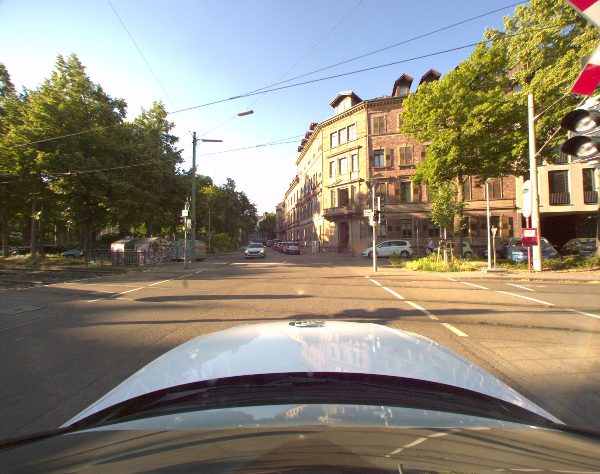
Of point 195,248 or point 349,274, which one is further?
point 195,248

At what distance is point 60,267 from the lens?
15774 millimetres

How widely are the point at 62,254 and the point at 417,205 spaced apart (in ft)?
124

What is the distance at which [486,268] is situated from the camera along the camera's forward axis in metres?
10.7

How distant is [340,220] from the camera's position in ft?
89.5

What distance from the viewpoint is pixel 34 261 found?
17.3 meters

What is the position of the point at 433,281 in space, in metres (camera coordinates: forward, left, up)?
(8.06, -4.66, -1.63)

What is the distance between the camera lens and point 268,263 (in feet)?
52.7

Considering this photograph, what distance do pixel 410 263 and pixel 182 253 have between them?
53.0ft

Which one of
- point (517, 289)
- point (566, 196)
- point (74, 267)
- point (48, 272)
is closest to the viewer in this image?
point (517, 289)

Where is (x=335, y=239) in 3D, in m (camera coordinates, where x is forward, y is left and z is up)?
(27.68, -3.84, -0.49)

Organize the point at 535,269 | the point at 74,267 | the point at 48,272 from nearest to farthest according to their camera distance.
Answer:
the point at 535,269 < the point at 48,272 < the point at 74,267

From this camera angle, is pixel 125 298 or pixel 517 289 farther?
pixel 517 289

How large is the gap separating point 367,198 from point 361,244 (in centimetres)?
508

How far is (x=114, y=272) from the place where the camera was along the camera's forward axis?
12271 millimetres

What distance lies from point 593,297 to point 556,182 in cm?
2408

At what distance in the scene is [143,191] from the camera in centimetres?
2007

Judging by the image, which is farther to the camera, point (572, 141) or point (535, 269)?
point (535, 269)

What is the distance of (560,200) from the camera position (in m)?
21.0

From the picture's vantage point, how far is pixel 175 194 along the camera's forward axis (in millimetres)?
21369

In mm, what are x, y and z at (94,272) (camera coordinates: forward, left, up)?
(12949, 12117, -2097)

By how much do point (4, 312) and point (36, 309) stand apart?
22.3 inches

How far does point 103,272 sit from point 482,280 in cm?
1843
